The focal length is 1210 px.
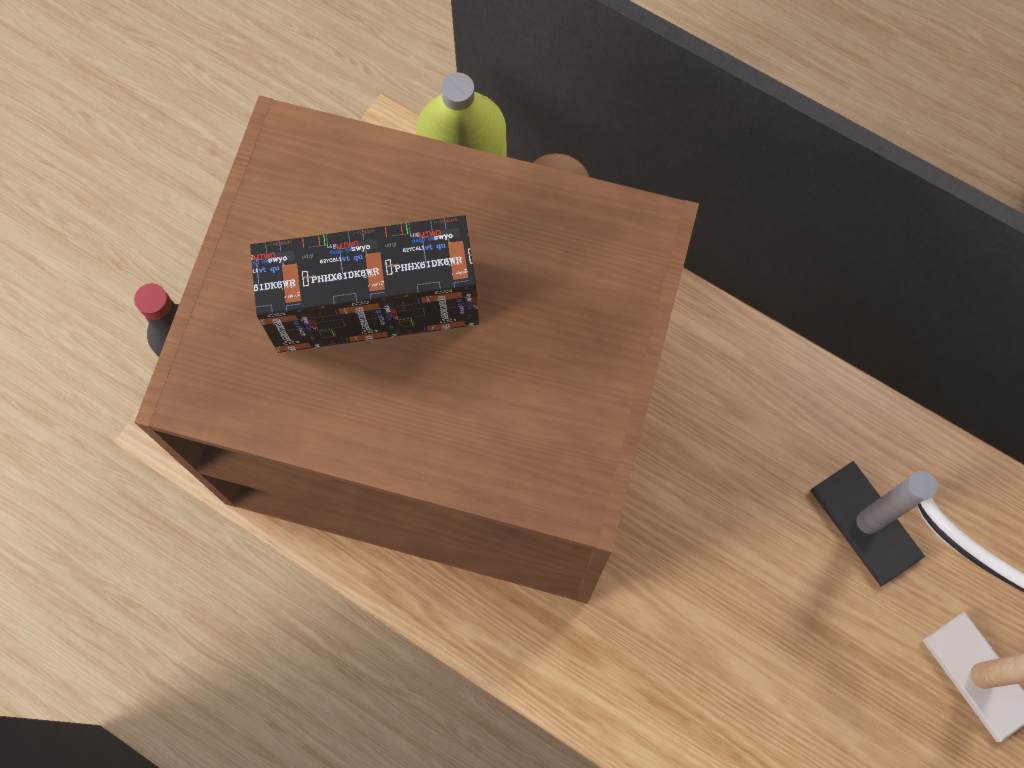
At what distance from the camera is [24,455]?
197.5 cm

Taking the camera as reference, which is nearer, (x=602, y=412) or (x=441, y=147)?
(x=602, y=412)

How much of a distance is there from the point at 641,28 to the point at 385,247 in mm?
543

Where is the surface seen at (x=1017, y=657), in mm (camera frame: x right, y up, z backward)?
(471, -255, -1128)

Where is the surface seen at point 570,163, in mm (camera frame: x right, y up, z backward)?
(63, 237, -1301)

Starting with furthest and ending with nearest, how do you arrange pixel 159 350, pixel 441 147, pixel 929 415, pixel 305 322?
pixel 929 415 > pixel 159 350 > pixel 441 147 > pixel 305 322

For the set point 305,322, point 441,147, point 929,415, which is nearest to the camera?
point 305,322

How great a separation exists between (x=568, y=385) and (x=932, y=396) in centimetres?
87.3

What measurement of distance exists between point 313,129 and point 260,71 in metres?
1.199

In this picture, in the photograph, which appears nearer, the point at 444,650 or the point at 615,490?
the point at 615,490

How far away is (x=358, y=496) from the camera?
1.134 meters

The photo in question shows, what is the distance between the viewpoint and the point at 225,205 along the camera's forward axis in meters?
1.049

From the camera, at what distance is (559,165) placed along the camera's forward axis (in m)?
1.300

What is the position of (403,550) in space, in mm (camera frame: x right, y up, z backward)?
(-114, -175, -1277)

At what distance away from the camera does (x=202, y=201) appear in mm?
2111

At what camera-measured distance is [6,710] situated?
1855mm

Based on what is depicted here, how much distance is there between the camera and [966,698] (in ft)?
4.061

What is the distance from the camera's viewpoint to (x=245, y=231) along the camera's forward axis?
3.420ft

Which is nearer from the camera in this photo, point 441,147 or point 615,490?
point 615,490

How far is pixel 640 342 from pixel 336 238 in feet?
0.871

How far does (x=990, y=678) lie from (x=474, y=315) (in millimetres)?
637

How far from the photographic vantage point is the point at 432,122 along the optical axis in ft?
3.761

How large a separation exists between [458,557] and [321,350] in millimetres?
354
